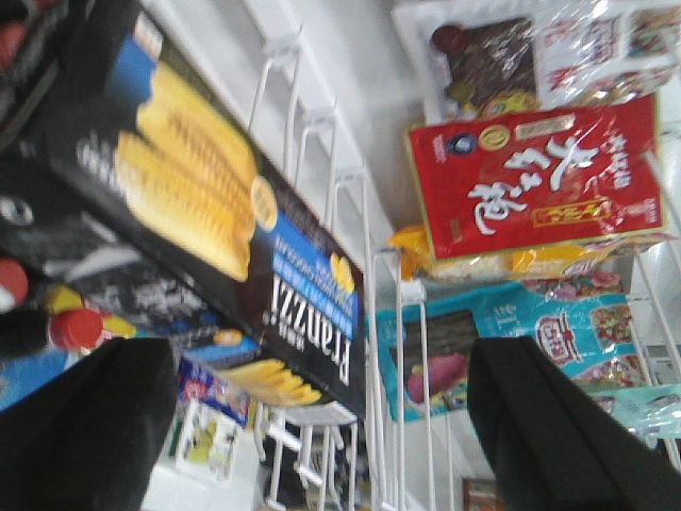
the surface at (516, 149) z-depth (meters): 0.469
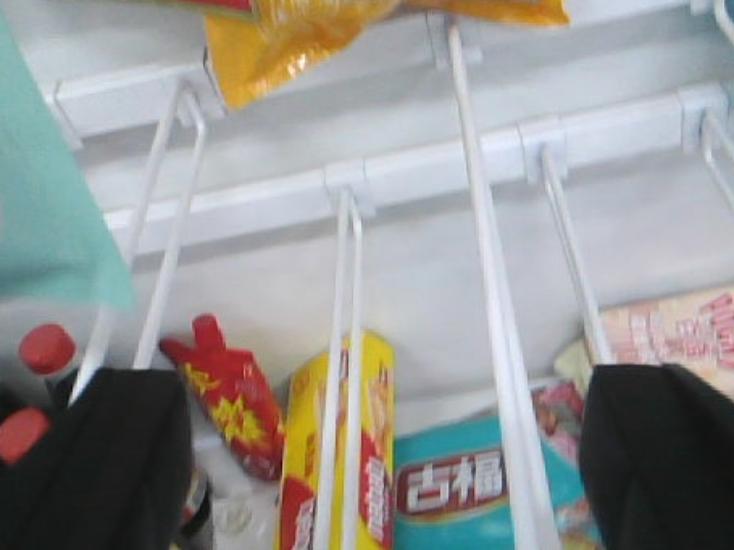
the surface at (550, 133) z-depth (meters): 0.468
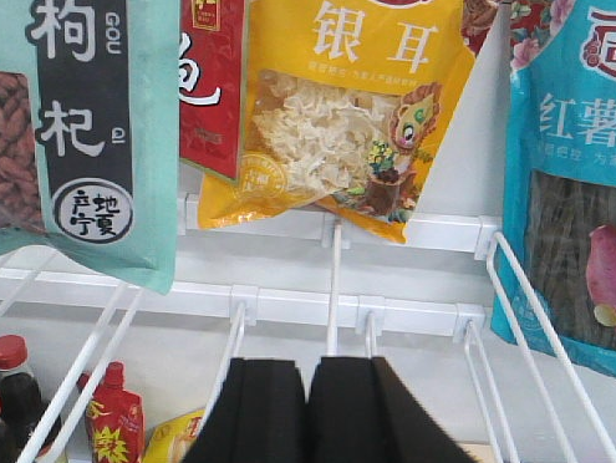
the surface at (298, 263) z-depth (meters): 0.587
